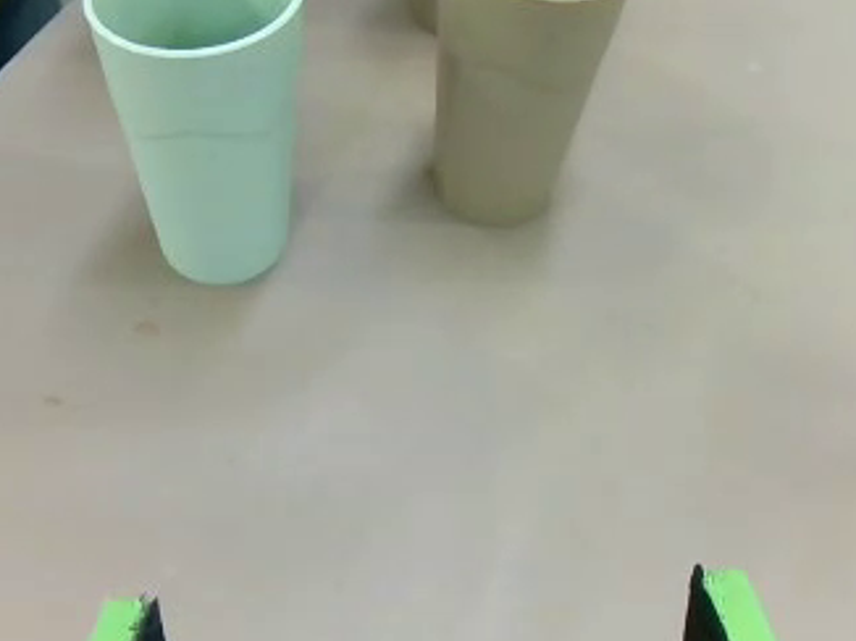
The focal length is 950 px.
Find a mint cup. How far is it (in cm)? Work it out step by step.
Pixel: (198, 6)
Edge pixels: (114, 103), (295, 103)
Span in pixels = 295 - 114 = 181 px
Physical span ≈ 7.5 cm
Distance from the camera = focal length × physical span / span in pixels = 950 × 7.5 / 181 = 39.4 cm
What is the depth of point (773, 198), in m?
0.52
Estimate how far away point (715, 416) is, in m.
0.44
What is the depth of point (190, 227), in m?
0.44
